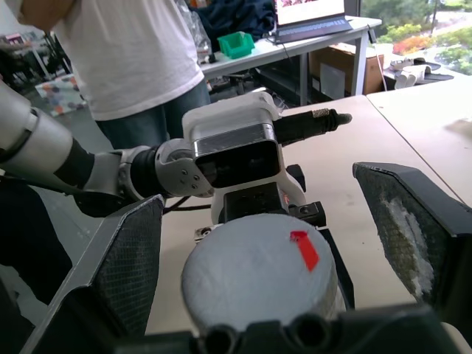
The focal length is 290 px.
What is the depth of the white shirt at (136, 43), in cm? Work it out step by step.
Physical size ≈ 35.4 cm
Opposite edges: (75, 71), (184, 23)
Size in pixels = √((184 − 75)² + (71 − 23)²) = 119 px
Depth = focal length × physical size / size in pixels = 290 × 35.4 / 119 = 86.3 cm
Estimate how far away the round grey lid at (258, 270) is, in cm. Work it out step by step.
Physical size ≈ 4.3 cm
Opposite edges: (182, 281), (333, 261)
Size in pixels = √((333 − 182)² + (281 − 261)²) = 152 px
Depth = focal length × physical size / size in pixels = 290 × 4.3 / 152 = 8.2 cm
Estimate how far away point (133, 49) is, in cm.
83.2
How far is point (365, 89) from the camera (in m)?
1.327
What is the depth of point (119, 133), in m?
0.880
